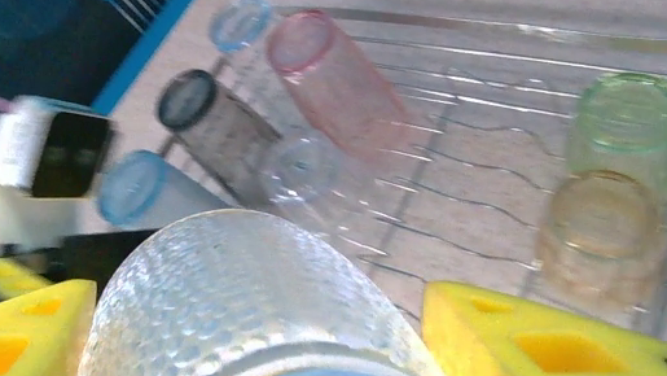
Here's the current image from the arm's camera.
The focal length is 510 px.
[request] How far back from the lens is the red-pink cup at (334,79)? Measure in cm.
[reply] About 38.3 cm
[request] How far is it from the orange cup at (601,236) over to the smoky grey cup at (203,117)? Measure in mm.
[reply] About 281 mm
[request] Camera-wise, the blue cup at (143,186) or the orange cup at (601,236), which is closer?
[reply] The orange cup
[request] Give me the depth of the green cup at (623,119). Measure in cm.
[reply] About 30.4 cm
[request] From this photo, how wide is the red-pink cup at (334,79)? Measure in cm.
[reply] About 6.8 cm
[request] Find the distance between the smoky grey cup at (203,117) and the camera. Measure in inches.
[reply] About 16.4 in
